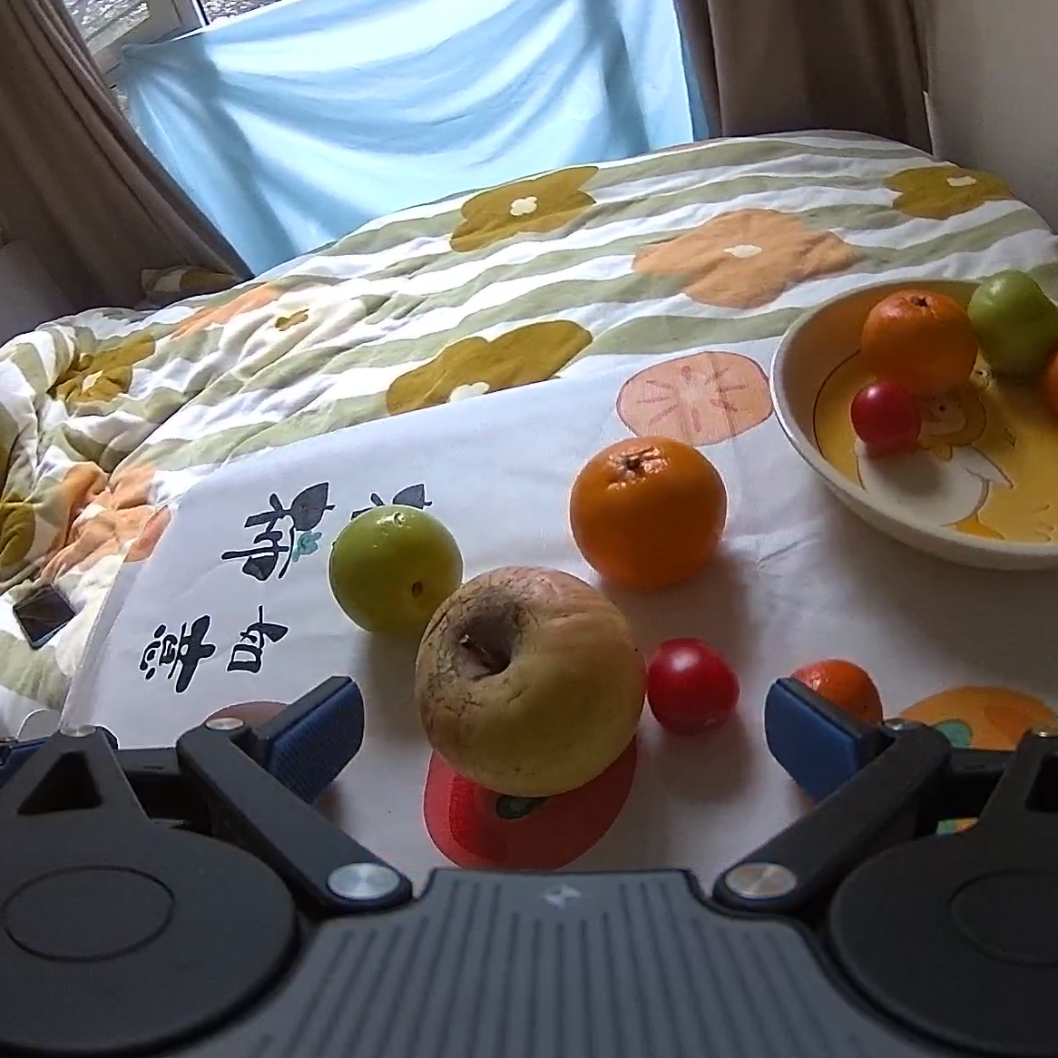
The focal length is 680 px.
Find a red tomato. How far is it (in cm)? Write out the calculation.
Pixel: (689, 681)
Edges: (693, 638), (693, 733)
Span in pixels = 733 − 638 = 95 px
True span ≈ 3.2 cm
Depth = focal length × true span ÷ span in pixels = 680 × 3.2 ÷ 95 = 22.9 cm
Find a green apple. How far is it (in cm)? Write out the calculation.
Pixel: (396, 563)
Edges: (352, 620), (432, 516)
Span in pixels = √((432 − 352)² + (620 − 516)²) = 131 px
True span ≈ 5.3 cm
Depth = focal length × true span ÷ span in pixels = 680 × 5.3 ÷ 131 = 27.5 cm
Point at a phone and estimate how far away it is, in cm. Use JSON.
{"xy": [44, 608], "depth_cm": 70.8}
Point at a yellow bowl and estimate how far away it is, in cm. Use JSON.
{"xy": [1002, 485], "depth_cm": 24.6}
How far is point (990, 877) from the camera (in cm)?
5.1
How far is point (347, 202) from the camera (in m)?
1.463
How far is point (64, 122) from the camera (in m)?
1.066
